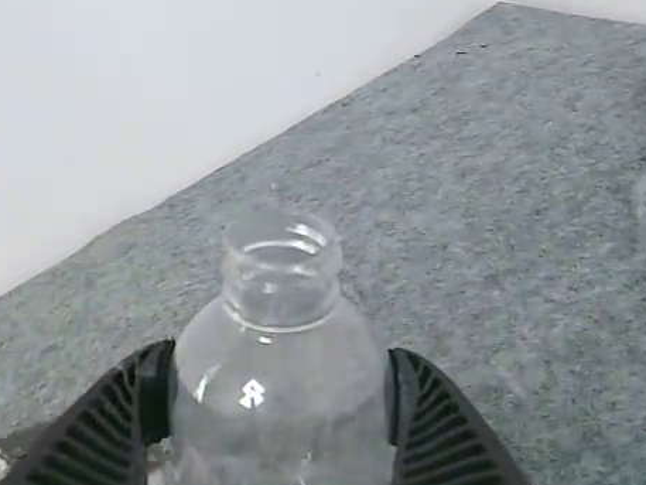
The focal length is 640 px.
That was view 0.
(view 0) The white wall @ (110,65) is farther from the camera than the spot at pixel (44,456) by 0.360 meters.
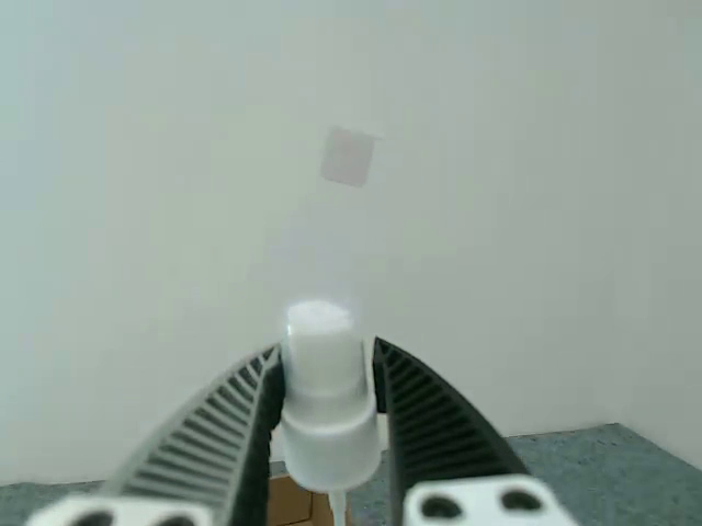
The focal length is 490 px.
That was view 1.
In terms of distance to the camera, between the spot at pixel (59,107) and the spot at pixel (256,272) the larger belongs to the spot at pixel (256,272).
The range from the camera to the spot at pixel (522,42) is 0.517 meters.
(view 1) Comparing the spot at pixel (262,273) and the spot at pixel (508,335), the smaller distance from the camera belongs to the spot at pixel (262,273).
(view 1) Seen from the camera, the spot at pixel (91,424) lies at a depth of 0.530 meters.
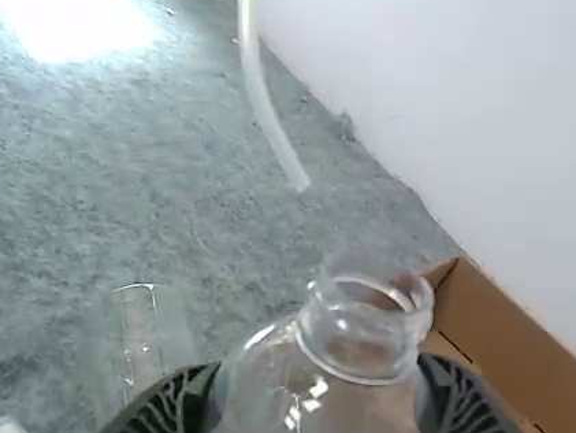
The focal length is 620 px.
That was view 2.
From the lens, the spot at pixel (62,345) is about 0.281 meters away.
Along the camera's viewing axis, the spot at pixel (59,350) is 0.280 meters out.
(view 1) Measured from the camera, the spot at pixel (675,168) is 0.601 meters away.
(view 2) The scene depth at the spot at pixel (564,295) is 0.516 meters.
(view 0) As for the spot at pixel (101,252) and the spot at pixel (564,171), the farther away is the spot at pixel (101,252).
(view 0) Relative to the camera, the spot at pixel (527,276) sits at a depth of 0.328 meters.
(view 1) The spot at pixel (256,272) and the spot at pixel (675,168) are 0.515 meters apart.
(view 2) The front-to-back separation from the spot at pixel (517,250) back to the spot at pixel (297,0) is 0.140 meters.
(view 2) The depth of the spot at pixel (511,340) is 0.414 meters.
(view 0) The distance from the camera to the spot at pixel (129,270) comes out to 0.440 meters.
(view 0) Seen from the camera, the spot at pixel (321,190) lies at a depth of 0.449 meters.
